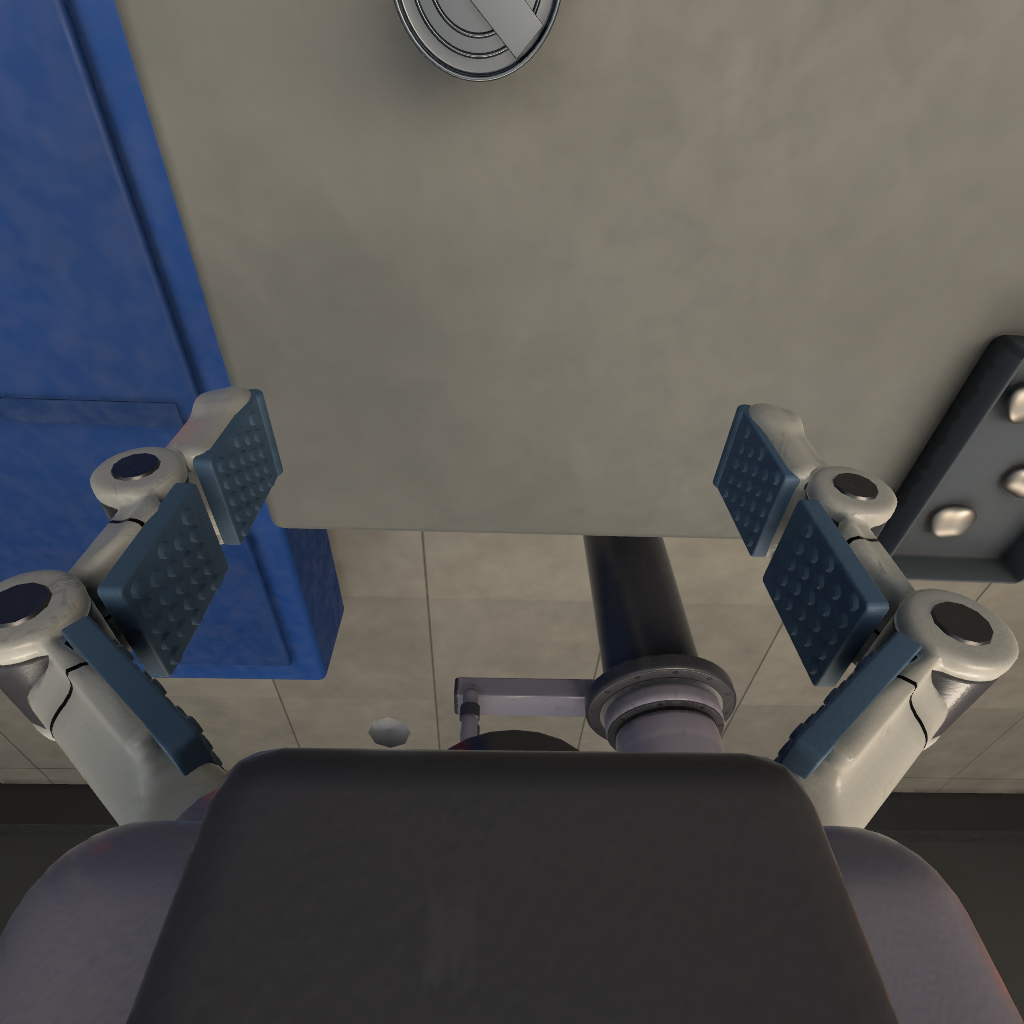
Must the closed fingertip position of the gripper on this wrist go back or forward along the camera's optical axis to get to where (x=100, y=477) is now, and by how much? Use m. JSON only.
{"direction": "back", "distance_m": 0.037}

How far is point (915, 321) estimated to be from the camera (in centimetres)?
41.0

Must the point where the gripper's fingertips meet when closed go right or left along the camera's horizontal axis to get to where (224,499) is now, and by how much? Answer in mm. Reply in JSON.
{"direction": "left", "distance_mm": 54}

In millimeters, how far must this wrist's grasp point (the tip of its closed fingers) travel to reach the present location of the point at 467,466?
352

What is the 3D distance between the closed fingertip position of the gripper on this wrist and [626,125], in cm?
28.9

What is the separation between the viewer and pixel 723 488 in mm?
139

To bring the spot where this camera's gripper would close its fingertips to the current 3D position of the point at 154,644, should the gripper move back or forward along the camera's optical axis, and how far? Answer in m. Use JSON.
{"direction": "back", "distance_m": 0.046}

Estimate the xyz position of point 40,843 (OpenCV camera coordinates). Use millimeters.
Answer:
(-2210, 1554, 2737)

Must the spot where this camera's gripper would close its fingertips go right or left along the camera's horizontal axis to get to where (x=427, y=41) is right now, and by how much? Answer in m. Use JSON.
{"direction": "left", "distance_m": 0.029}

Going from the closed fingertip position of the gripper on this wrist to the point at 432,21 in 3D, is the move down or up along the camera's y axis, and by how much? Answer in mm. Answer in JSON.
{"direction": "up", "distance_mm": 162}

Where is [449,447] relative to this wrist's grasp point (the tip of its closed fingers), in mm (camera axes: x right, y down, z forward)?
(-49, -34, 337)

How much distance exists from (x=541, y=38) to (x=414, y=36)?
47mm

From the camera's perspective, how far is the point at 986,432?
467 millimetres

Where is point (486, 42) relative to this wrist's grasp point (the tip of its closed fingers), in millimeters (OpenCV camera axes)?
(-7, -158, 80)

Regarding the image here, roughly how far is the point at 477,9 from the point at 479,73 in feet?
0.06

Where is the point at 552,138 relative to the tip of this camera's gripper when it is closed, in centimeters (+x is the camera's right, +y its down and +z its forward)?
(2.6, -19.8, 19.9)

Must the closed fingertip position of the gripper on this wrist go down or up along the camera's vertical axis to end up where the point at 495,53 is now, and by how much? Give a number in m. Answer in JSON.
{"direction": "up", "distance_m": 0.155}

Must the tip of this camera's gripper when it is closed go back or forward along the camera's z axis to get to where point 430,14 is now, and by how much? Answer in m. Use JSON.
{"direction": "forward", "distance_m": 0.074}

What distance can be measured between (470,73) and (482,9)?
1.9 cm

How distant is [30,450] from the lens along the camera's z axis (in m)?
1.10
